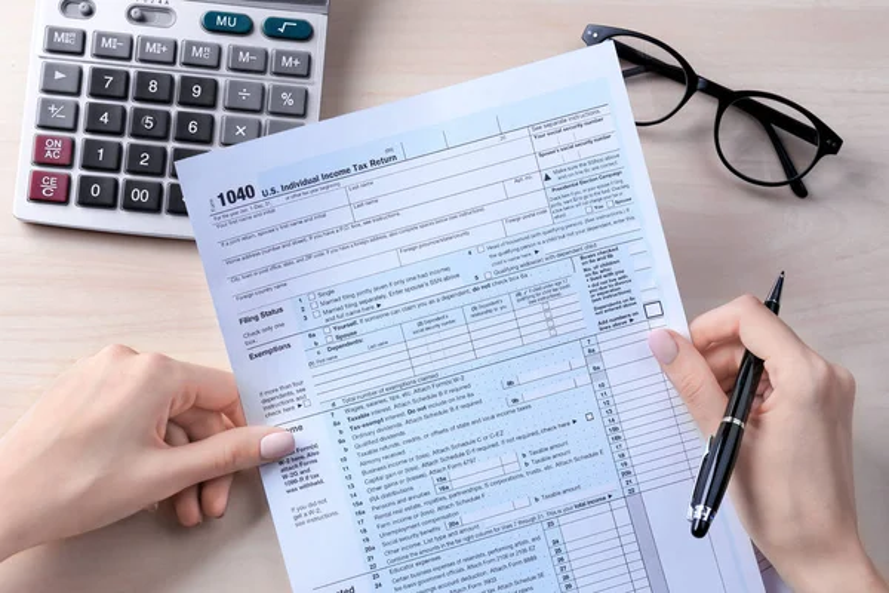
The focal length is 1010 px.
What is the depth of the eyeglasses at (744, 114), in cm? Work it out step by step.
Edges: (581, 34), (839, 151)
True span: about 21.2 cm
Span in pixels = sqrt((839 - 581)^2 + (151 - 34)^2) = 283 px
Distance = focal length * true span / span in pixels = 1010 * 21.2 / 283 = 75.7 cm
